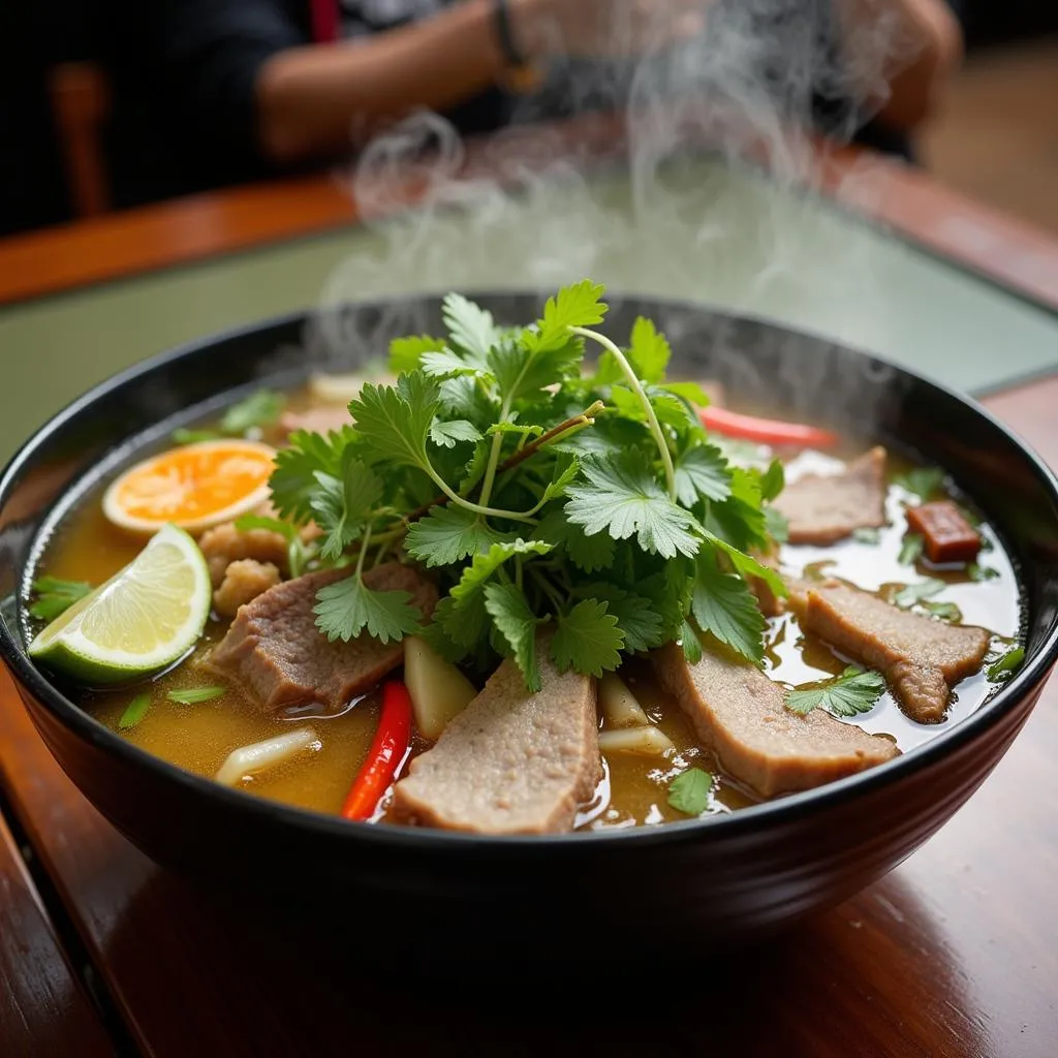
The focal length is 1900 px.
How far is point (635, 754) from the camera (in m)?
0.415
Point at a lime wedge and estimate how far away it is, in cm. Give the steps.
Position in the image: (132, 616)
Opposite edges: (58, 668), (205, 563)
Size in pixels = sqrt((205 - 58)^2 + (668 - 563)^2) = 181 px
Physical size: about 4.2 cm
Depth = focal length * physical size / size in pixels = 1900 * 4.2 / 181 = 44.1 cm
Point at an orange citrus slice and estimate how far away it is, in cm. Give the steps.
Position in the image: (191, 487)
Opposite edges: (102, 508), (274, 466)
Size in pixels = sqrt((274 - 102)^2 + (508 - 466)^2) = 177 px
Physical size: about 4.8 cm
Depth = focal length * physical size / size in pixels = 1900 * 4.8 / 177 = 51.5 cm
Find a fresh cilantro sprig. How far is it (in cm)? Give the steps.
Position in the image: (533, 499)
Opposite edges: (279, 461), (779, 533)
Size in pixels = sqrt((779 - 279)^2 + (533 - 461)^2) = 505 px
Physical size: about 11.3 cm
Depth = focal length * physical size / size in pixels = 1900 * 11.3 / 505 = 42.5 cm
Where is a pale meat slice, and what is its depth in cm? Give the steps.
Position in the image: (764, 725)
Opposite edges: (654, 668), (854, 773)
Size in pixels = sqrt((854 - 654)^2 + (773 - 668)^2) = 226 px
Physical size: about 4.9 cm
Depth = focal length * physical size / size in pixels = 1900 * 4.9 / 226 = 41.2 cm
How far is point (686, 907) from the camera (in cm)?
35.2
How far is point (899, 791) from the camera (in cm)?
35.6
